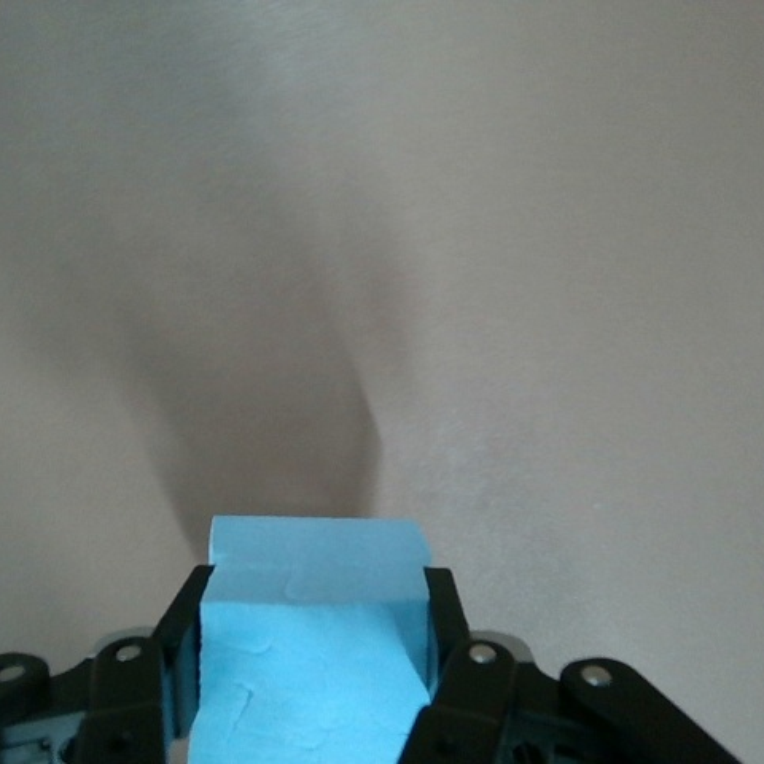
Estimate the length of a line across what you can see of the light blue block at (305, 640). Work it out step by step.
Actual size ≈ 4.7 cm
Opposite edges: (202, 640), (427, 640)
Size in pixels = 427 − 202 = 225 px
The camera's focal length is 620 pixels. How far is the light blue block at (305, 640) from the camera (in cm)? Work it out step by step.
Depth = focal length × actual size ÷ size in pixels = 620 × 4.7 ÷ 225 = 13.0 cm
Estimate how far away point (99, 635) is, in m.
0.236
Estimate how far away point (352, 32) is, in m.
0.192
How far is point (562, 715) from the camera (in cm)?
10.5
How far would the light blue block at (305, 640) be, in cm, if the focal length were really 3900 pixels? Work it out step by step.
Depth = focal length × actual size ÷ size in pixels = 3900 × 4.7 ÷ 225 = 81.5 cm
